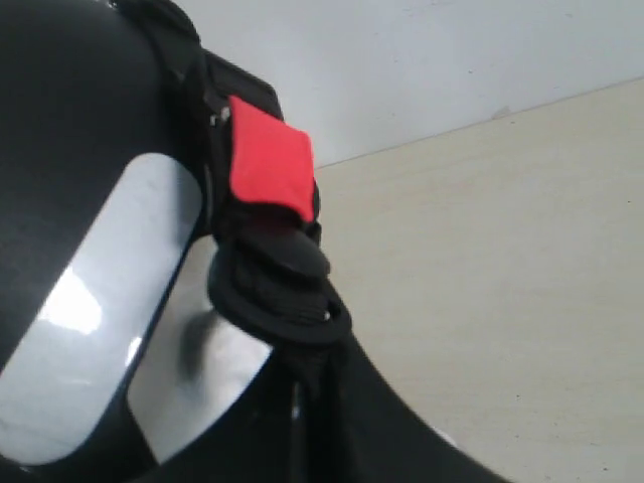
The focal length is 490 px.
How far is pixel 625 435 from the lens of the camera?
29.7cm

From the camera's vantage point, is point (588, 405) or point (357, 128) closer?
point (588, 405)

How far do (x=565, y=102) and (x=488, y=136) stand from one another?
0.258 feet

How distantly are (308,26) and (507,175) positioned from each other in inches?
9.82

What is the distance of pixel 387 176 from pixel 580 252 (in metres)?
0.24

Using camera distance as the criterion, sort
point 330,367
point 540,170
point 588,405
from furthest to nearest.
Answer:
point 540,170 → point 588,405 → point 330,367

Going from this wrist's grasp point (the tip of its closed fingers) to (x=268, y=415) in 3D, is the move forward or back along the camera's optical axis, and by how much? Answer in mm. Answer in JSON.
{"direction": "back", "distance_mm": 45}

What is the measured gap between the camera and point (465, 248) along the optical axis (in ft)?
1.49

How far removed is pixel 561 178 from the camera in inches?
17.56

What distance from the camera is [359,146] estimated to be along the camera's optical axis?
2.054 feet

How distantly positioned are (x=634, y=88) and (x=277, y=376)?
511 mm

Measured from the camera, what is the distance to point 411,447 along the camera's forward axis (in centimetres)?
6.7

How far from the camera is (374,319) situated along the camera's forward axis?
0.46 m

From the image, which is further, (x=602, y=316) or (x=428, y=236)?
(x=428, y=236)

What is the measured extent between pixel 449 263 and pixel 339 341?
1.217 ft

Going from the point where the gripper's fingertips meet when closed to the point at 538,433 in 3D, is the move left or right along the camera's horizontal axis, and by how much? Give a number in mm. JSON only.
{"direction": "right", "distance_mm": 141}

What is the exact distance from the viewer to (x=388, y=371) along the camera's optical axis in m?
0.41

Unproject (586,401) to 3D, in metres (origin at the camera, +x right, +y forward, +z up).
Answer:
(0.170, 0.320, -0.116)

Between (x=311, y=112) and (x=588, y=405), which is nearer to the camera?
(x=588, y=405)

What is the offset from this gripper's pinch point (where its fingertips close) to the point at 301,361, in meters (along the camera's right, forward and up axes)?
(-0.003, -0.029, 0.006)

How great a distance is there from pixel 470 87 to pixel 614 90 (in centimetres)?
13.3

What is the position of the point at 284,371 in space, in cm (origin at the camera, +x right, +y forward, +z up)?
(-0.6, 8.8, -2.7)

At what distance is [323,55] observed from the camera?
533mm

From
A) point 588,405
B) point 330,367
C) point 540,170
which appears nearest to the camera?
point 330,367

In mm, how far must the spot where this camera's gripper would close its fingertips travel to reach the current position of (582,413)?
274

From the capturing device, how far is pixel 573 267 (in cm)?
38.5

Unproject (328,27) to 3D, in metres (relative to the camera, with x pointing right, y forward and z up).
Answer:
(0.008, 0.507, 0.196)
